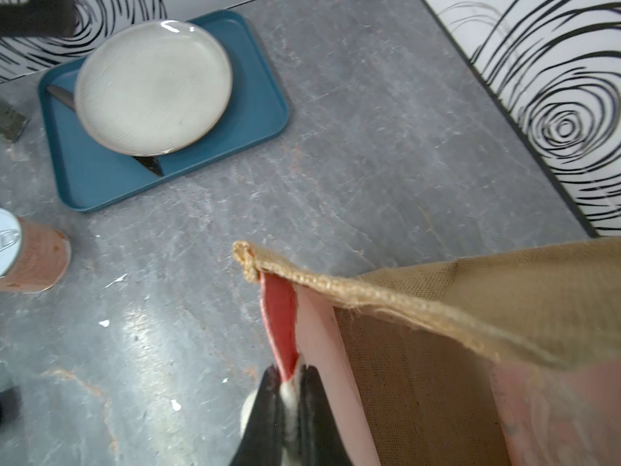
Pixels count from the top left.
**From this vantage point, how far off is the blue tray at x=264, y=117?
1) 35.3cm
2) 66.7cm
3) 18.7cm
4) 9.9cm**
1)

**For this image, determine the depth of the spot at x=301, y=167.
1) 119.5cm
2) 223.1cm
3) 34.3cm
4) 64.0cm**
3)

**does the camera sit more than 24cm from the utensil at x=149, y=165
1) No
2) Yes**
2)

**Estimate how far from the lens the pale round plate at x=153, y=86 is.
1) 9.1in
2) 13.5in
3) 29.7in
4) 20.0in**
2)

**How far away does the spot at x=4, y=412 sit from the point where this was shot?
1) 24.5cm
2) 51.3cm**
1)

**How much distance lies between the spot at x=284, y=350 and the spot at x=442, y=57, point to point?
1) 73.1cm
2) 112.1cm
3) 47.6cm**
3)

